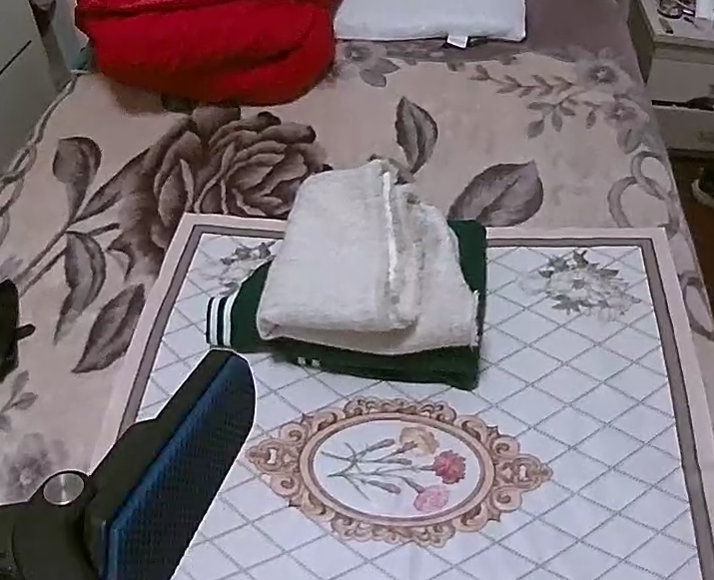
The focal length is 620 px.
the point at 673,41 depth:
138.2 cm
the point at 272,522 depth:
78.5 cm
the point at 584,165 depth:
113.5 cm
the point at 631,76 depth:
129.4 cm
the point at 587,540 depth:
72.3 cm
the point at 467,439 depth:
83.1 cm
distance the point at 587,540 to the point at 631,76:
107.2 cm
the point at 333,450 distance to camera:
84.1 cm
